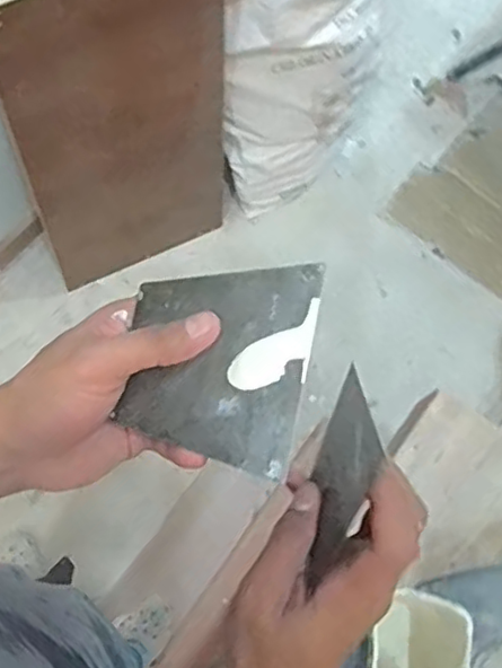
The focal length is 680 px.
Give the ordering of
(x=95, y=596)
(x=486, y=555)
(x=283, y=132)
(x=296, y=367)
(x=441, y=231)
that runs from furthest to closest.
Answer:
(x=441, y=231) > (x=283, y=132) > (x=95, y=596) > (x=486, y=555) > (x=296, y=367)

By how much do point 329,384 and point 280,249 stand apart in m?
0.350

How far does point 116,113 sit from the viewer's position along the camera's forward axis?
1214 mm

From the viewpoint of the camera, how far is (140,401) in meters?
0.350

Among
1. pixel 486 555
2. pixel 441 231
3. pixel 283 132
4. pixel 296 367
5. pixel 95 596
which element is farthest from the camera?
pixel 441 231

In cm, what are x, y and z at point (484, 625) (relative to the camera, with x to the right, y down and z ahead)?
(30.2, 38.1, 89.6)

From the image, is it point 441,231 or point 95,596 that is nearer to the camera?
point 95,596

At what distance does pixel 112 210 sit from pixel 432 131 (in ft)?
2.850

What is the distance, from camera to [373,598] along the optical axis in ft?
1.085

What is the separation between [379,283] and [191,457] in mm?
1380

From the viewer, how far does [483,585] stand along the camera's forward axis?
0.928 m

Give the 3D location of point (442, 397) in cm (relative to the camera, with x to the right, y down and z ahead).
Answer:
(27.8, 9.7, 104.0)

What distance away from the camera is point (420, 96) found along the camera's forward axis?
1839 millimetres

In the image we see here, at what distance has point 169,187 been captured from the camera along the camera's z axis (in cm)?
138.5

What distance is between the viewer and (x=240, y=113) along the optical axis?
1.441 m

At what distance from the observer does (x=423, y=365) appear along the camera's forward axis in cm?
159.9

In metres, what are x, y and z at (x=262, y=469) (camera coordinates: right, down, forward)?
(0.005, 0.064, 0.320)

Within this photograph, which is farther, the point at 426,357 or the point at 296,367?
the point at 426,357

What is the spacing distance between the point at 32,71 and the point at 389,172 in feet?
3.125

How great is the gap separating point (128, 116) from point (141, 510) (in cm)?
78.0

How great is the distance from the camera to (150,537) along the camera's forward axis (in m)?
1.390

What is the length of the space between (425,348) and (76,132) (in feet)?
2.940

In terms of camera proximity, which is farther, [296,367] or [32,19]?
[32,19]
